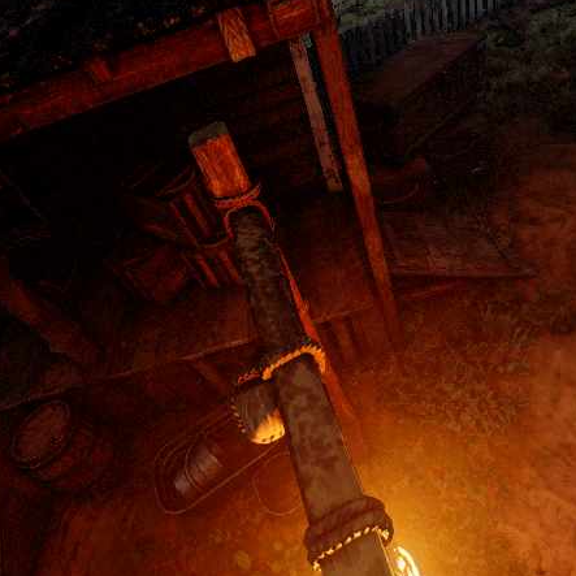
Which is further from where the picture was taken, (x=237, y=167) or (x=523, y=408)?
(x=523, y=408)

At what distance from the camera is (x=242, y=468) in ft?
12.9

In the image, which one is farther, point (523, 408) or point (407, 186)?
point (407, 186)

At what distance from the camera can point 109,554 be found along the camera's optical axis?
166 inches

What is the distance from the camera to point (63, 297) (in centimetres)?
537

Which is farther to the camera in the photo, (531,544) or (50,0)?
(531,544)

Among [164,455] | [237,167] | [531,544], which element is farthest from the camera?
[164,455]

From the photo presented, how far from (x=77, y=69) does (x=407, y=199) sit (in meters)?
4.48

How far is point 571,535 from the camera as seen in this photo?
10.5ft

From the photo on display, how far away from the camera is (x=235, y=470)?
4236mm

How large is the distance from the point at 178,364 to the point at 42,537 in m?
2.20

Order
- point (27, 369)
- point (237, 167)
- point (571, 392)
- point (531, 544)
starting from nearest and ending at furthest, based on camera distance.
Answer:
1. point (237, 167)
2. point (531, 544)
3. point (571, 392)
4. point (27, 369)

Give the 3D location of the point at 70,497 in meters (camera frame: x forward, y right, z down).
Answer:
(4.75, -2.34, 2.24)

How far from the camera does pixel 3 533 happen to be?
162 inches

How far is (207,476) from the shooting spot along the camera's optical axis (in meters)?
4.04

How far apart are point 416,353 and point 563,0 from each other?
10.2m

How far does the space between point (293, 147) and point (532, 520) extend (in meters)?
4.18

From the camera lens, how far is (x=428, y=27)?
32.1 feet

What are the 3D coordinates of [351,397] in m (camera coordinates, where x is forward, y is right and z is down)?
(4.44, 0.68, 1.13)

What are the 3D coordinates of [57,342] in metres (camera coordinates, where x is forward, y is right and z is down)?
(4.06, -2.17, 0.50)

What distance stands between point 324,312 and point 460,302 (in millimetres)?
1731

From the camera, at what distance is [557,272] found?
14.4 feet

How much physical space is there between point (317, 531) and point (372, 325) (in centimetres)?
342
